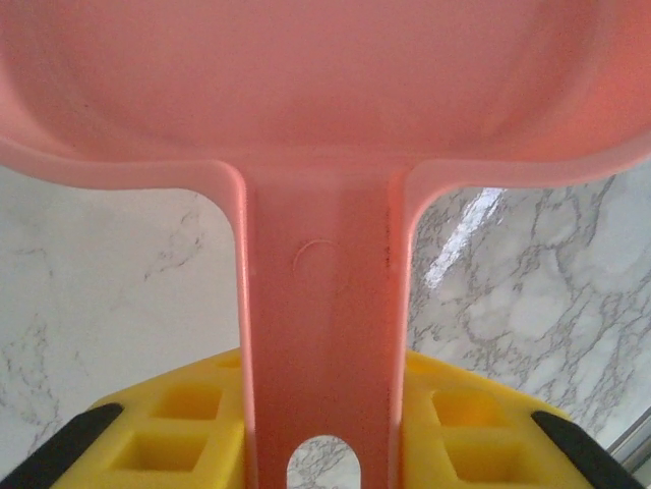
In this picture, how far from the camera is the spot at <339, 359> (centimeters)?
6.4
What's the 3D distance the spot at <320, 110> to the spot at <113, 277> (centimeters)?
11.8
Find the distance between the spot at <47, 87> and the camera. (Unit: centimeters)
8.1
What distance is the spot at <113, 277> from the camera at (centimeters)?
16.0
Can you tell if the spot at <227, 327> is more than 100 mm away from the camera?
yes
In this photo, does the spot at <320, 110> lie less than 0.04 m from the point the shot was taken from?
no
